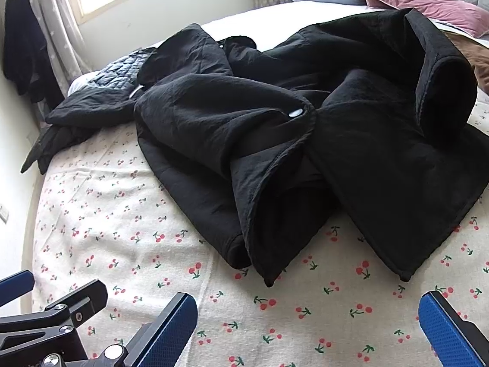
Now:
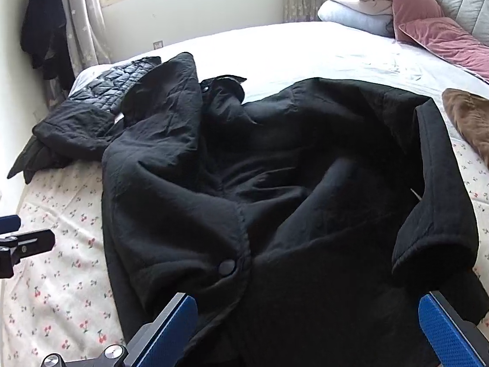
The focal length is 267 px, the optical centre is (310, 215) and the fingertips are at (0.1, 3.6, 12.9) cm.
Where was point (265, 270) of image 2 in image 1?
[326, 113]
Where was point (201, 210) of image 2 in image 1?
[262, 85]
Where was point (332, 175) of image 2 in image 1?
[352, 75]
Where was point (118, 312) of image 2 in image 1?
[179, 205]
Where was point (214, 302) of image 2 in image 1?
[290, 133]
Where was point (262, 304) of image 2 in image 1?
[330, 133]
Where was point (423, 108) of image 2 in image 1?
[410, 13]
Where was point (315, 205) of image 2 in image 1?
[347, 86]
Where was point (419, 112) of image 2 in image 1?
[408, 16]
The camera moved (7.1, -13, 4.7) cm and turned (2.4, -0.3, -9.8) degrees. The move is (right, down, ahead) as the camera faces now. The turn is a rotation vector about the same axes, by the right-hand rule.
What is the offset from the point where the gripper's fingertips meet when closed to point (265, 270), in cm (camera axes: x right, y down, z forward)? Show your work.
Same point in image 1: (326, 113)
Lens distortion: small
Without the rotation = (326, 113) rotated by (-2.4, 0.3, 9.8) degrees = (343, 130)
Parallax in y = 130 - 270 = -140 px
Pixels from centre = 130 - 215 = -85 px
Depth = (focal length * move down - pixels from centre * move ahead) / parallax = (267 * (-13) - (-85) * 4.7) / (-140) = (-3471 - (-399.5)) / (-140) = -3071.5 / (-140) = 21.9 cm
Right of the camera = (x - centre x) * depth / focal length = (265 - 310) * 21.9 / 267 = -3.7 cm
Down from the camera = (y - centre y) * depth / focal length = (270 - 215) * 21.9 / 267 = 4.5 cm
Offset = (right, down, depth) - fingertips = (-3.7, 4.5, 21.9) - (0.1, 3.6, 12.9) = (-3.8, 0.9, 9.0) cm
Would the fingertips close on that exact spot? no
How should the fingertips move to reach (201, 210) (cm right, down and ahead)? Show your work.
Same point in image 1: (262, 85)
Lens distortion: too large to triangulate
Depth by eye ~ 24.3 cm
Right of the camera ~ -10.5 cm
Down from the camera ~ -0.5 cm
Offset = (right, down, depth) - fingertips = (-10.5, -0.5, 24.3) - (0.1, 3.6, 12.9) = (-10.6, -4.1, 11.4) cm
Would the fingertips close on that exact spot? no
